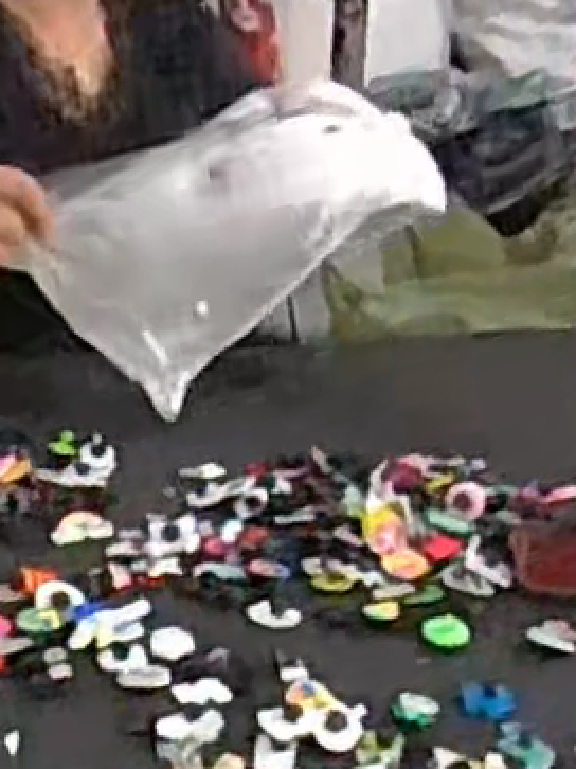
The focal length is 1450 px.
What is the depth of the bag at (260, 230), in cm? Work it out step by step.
Edges: (70, 330), (369, 99)
Physical size ≈ 27.1 cm
Apparent size = sqrt((369 - 70)^2 + (330 - 99)^2) = 378 px
Distance = focal length * physical size / apparent size = 1450 * 27.1 / 378 = 104.0 cm
